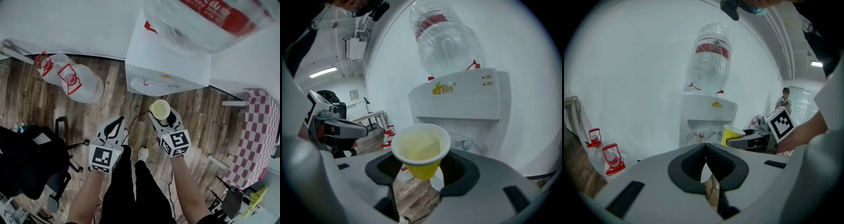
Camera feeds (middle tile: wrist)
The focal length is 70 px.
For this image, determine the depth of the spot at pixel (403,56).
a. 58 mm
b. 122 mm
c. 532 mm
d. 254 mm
c. 532 mm
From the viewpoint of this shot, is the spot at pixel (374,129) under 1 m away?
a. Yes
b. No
b. No
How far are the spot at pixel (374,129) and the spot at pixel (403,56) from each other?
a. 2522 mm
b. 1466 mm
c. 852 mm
a. 2522 mm
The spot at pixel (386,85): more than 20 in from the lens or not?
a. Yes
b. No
a. Yes
